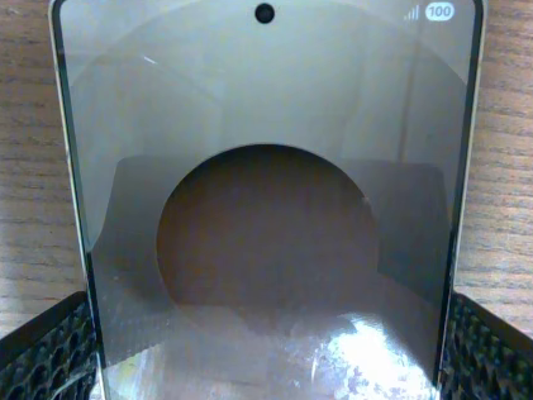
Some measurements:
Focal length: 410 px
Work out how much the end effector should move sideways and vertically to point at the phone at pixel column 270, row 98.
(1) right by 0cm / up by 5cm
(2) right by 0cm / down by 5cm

(1) right by 0cm / up by 5cm

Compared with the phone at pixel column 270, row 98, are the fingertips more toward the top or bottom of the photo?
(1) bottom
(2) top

(1) bottom

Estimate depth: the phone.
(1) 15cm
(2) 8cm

(2) 8cm

